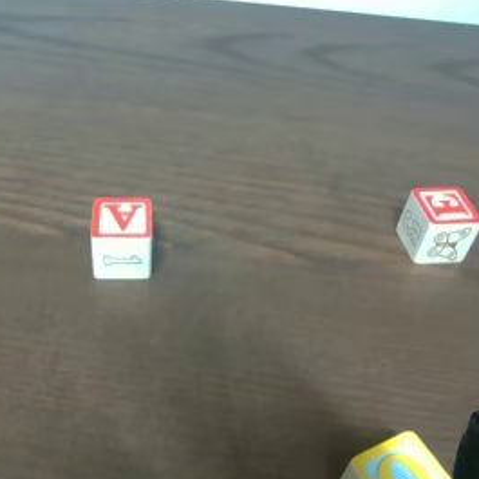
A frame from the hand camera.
Question: Placing a thin print of this photo face down on a lightbox and looking down through the paper, which side would the cube at (120,216) appear on: right or left?
Answer: right

Question: Would a gripper starting at the right edge of the image have more or less risk of hitting the cube at (120,216) than one at the left edge?
Answer: less

